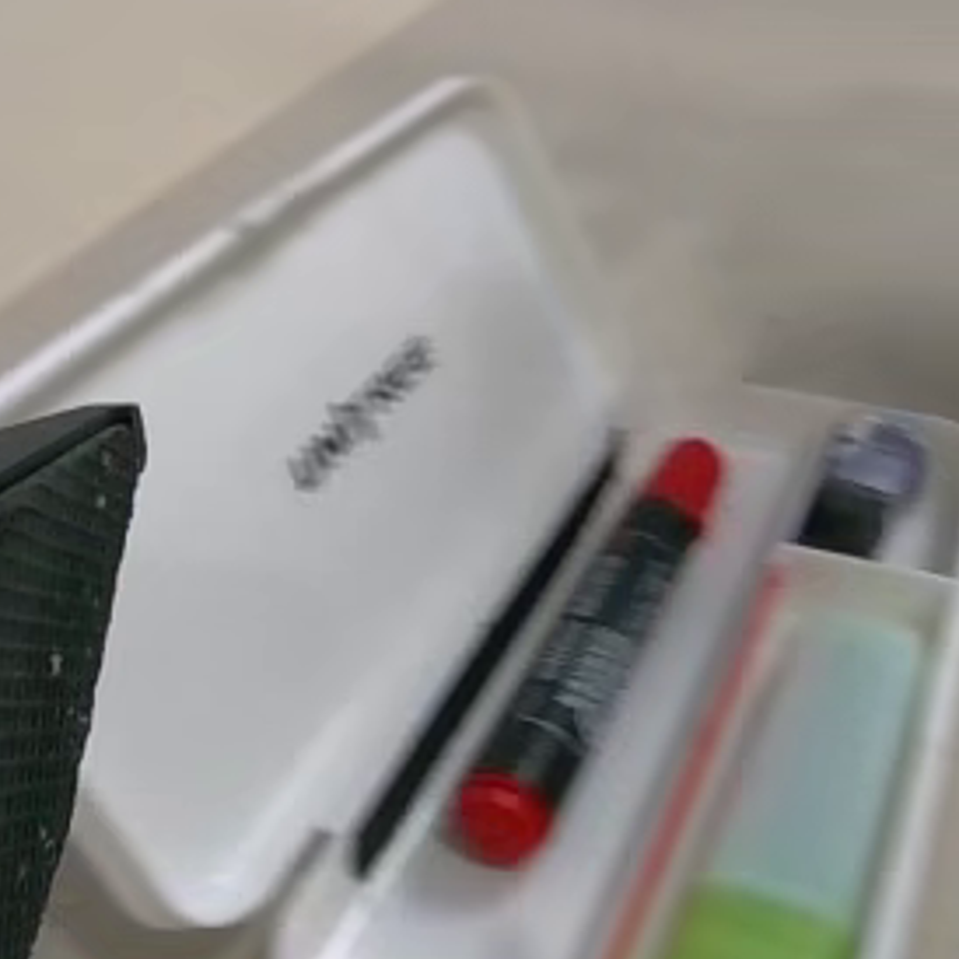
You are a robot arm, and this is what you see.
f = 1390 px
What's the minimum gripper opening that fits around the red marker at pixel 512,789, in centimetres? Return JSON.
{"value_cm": 1.7}
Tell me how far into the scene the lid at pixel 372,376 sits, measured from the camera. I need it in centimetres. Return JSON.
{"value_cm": 25.5}
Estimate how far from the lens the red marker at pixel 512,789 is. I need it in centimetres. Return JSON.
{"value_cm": 23.3}
